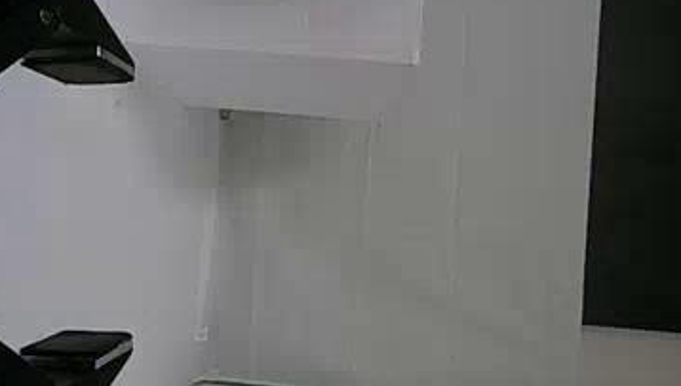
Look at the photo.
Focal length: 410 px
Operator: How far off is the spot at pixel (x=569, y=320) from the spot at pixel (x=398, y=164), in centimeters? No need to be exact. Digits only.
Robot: 59
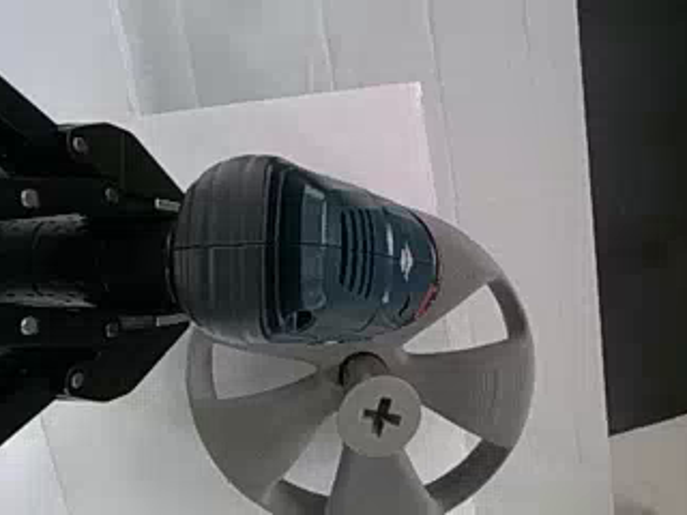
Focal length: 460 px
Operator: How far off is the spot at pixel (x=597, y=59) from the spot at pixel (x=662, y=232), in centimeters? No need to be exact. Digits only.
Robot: 49
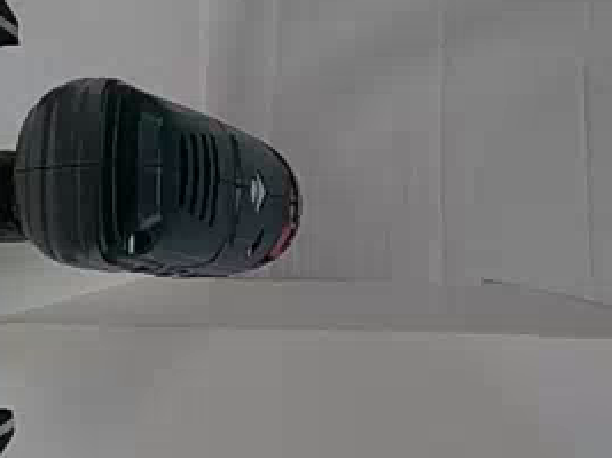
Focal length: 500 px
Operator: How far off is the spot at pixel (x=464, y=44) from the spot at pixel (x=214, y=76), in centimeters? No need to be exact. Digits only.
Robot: 42
